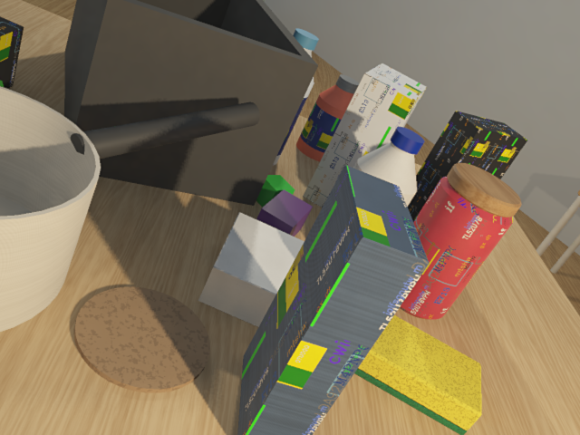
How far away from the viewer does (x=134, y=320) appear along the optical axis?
0.413 m

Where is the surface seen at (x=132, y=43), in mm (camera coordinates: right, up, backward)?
(-135, 149, -487)

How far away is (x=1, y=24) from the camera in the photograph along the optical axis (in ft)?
1.889

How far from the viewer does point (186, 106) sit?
53.6 cm

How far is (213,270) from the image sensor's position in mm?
448

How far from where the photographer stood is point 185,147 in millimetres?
562

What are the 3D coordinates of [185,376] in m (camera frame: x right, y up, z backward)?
(-0.072, -0.109, -0.390)

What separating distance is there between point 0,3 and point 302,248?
0.684 metres

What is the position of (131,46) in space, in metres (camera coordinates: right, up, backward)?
(-0.136, 0.147, -0.488)

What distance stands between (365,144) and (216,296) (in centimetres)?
28.1

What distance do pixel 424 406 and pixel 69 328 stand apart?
0.282 m

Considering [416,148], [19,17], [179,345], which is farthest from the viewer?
[19,17]

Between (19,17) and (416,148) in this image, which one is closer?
(416,148)

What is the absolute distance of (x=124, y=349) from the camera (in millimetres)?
387

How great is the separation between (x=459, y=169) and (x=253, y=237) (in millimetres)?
205

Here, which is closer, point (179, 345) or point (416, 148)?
point (179, 345)

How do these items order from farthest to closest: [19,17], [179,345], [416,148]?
[19,17], [416,148], [179,345]

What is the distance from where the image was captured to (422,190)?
649mm

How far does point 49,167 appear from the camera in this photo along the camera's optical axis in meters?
0.441

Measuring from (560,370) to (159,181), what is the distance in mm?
469

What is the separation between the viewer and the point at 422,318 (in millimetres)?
581

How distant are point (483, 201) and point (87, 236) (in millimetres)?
346
